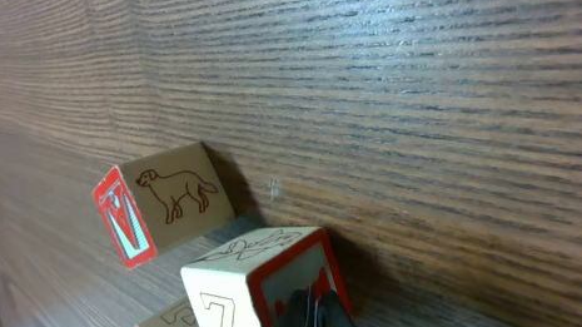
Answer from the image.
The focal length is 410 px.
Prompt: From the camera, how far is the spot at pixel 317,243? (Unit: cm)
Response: 10.5 centimeters

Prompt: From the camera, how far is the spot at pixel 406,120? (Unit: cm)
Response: 8.5 centimeters

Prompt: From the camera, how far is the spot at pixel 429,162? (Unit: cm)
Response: 8.4 centimeters

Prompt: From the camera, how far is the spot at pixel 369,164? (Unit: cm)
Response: 9.5 centimeters

